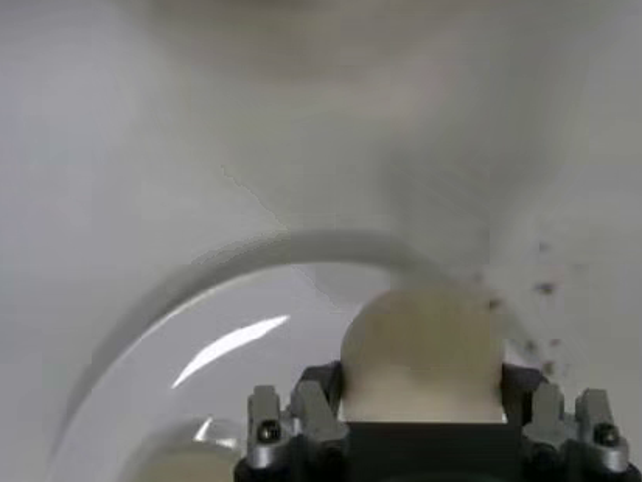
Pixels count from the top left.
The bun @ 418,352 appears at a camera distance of 8.3 inches.
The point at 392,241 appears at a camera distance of 15.3 inches.
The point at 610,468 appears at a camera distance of 5.3 inches.
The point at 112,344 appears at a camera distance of 14.7 inches.
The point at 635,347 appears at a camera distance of 15.2 inches.
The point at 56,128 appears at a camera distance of 15.5 inches.
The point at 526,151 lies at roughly 15.9 inches from the camera.
